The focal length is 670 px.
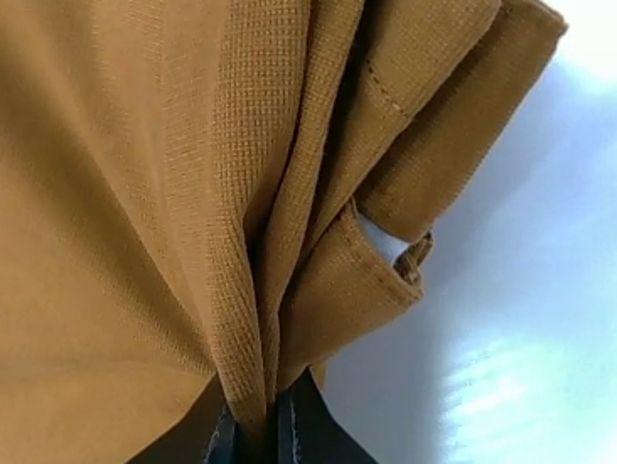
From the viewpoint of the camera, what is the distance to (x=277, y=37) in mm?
113

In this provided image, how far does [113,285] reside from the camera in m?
0.181

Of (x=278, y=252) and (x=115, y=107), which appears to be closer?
(x=278, y=252)

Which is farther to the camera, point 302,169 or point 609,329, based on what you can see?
point 609,329

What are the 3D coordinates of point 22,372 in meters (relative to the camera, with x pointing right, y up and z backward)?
(-0.093, -0.046, -0.211)

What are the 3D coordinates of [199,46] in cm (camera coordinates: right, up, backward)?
(-2.0, 3.4, -12.5)

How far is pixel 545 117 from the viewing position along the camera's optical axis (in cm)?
17.9

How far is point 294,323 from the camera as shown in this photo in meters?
0.130

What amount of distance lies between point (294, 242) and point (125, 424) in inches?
4.46

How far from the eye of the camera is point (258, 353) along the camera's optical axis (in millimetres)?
113

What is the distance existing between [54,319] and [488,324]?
129 mm

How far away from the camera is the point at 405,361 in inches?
8.16

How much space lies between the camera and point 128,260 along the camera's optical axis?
0.594 feet

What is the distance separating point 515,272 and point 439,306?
2.4 centimetres

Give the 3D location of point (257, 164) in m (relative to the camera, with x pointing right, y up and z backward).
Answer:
(-0.009, 0.011, -0.116)

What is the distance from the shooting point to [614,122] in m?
0.174

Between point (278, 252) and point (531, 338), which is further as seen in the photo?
point (531, 338)

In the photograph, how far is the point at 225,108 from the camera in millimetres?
116

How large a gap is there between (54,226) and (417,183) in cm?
10.6

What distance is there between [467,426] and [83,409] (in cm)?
12.1
